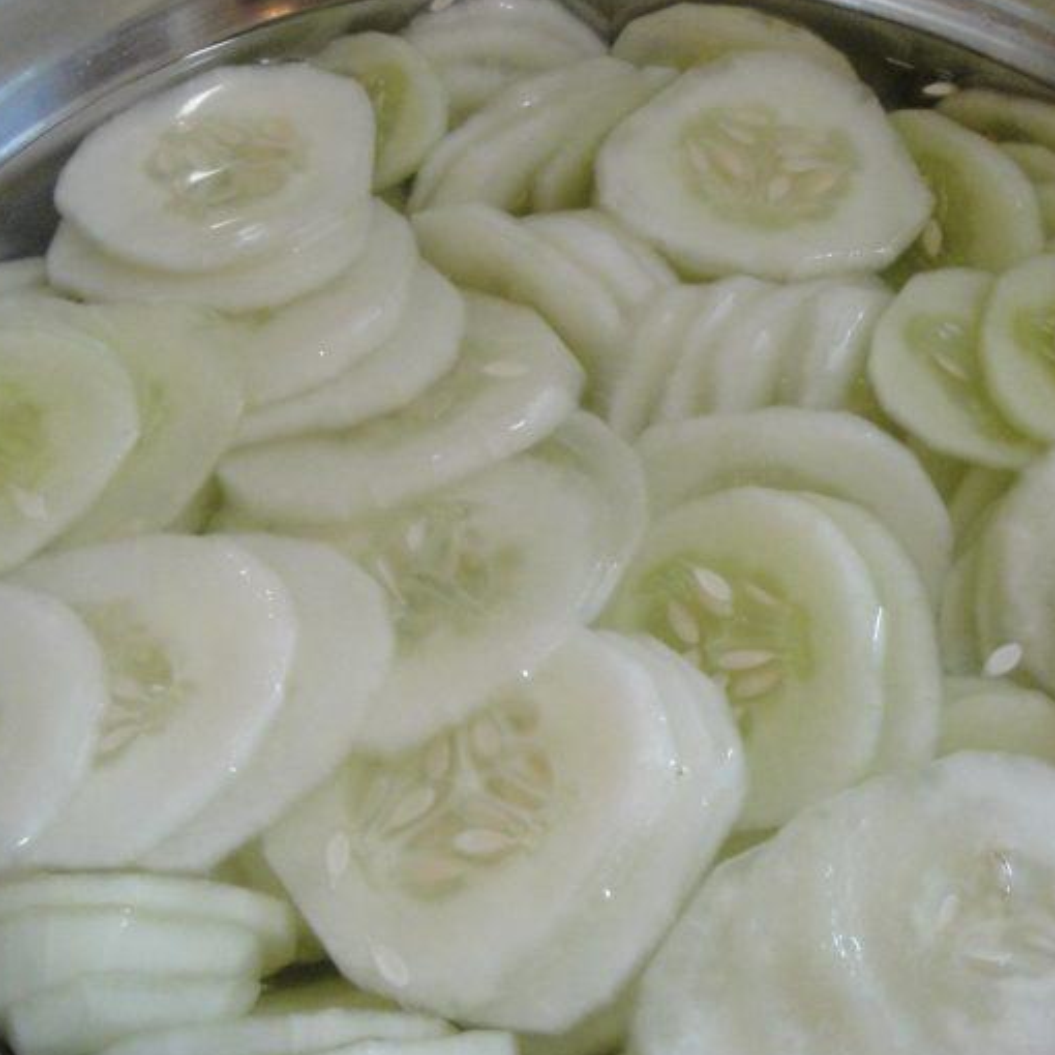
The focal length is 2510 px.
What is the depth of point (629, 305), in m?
0.457
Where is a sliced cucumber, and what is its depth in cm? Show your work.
Position in the image: (485, 836)
Opposite edges: (332, 954), (658, 700)
Span in pixels = sqrt((658 - 332)**2 + (954 - 700)**2) = 413 px
Physical span ~ 6.5 cm
Depth = focal length * physical span / span in pixels = 2510 * 6.5 / 413 = 39.5 cm
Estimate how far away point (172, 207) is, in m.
0.463
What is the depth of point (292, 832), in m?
0.397
